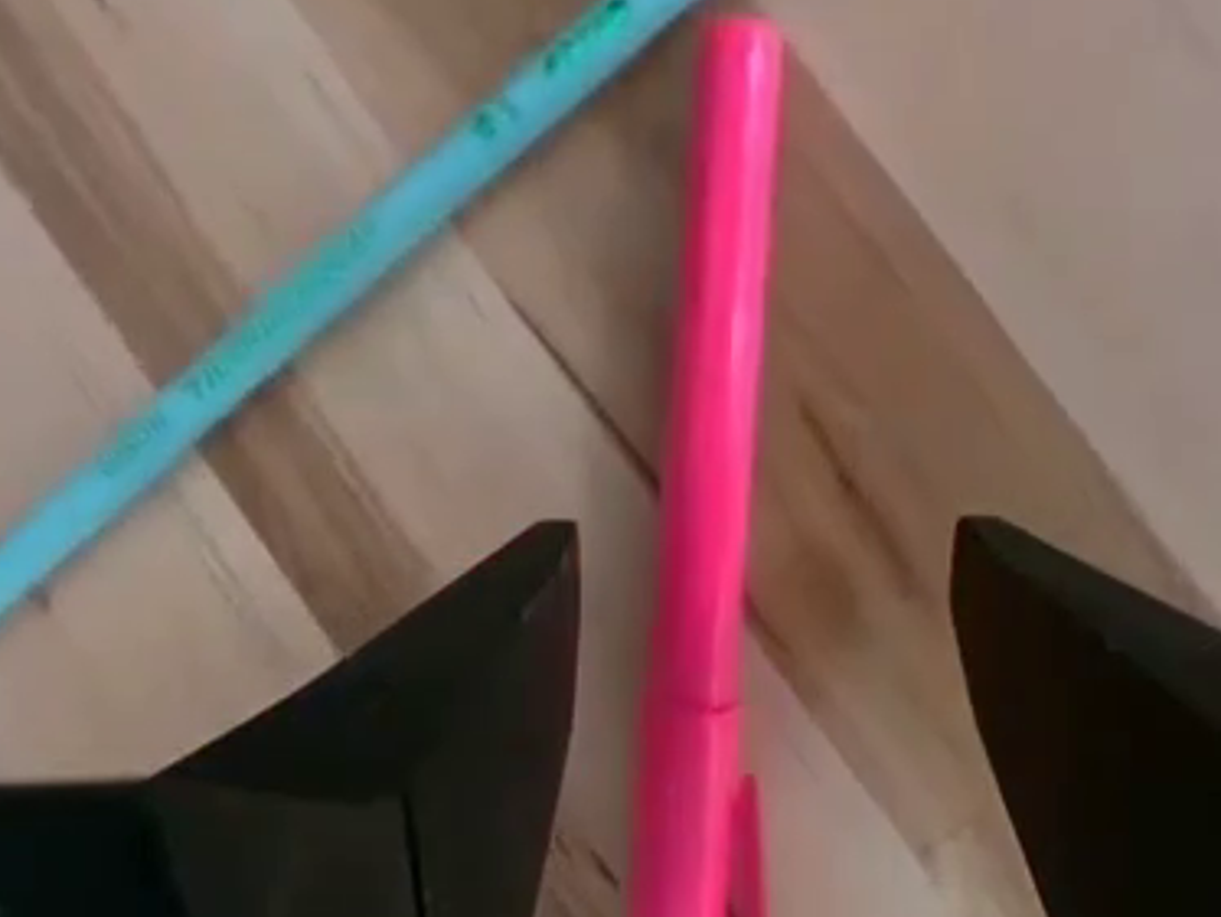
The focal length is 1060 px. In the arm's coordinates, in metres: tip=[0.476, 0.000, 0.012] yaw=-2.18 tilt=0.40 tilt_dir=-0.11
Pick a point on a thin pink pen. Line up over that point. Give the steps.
Thin pink pen: pixel (700, 814)
Spot straight below the gripper: (791, 541)
Error right in the image ~ -0.009 m
Error up in the image ~ -0.028 m
Image right, in the arm's axes = (cos(yaw), sin(yaw)) = (cos(-2.18), sin(-2.18)) = (-0.572, -0.820)
Image up, in the arm's axes = (-sin(yaw), cos(yaw)) = (0.820, -0.572)
Move = error right * image right + error up * image up = -0.009 * (-0.572, -0.820) + (-0.028) * (0.820, -0.572) = (-0.018, 0.023) m
Target = tip + move = (0.476, 0.000) + (-0.018, 0.023) = (0.458, 0.023) m
Length of the move = sqrt((-0.018)**2 + 0.023**2) = 0.029 m
Lined up before the move (within 0.02 m)? 0.029 >= 0.02, so no
